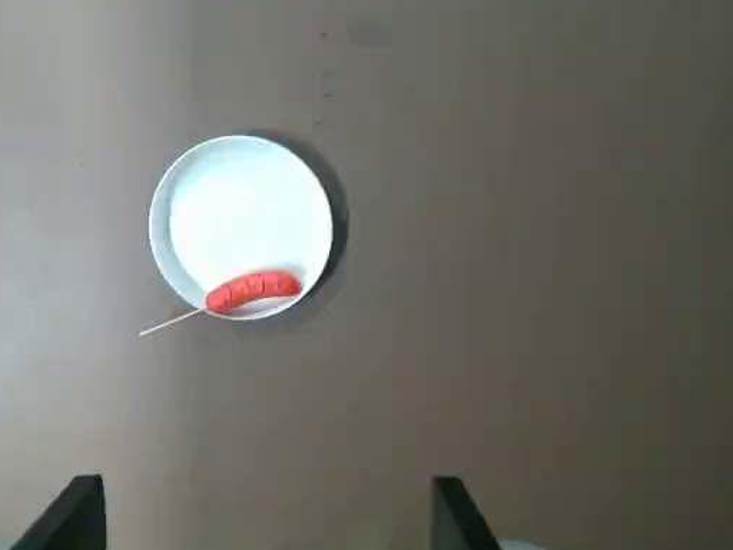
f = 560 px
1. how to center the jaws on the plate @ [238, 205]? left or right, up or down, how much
5.9cm left / 9.0cm up.
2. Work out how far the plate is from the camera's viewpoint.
56.7cm.
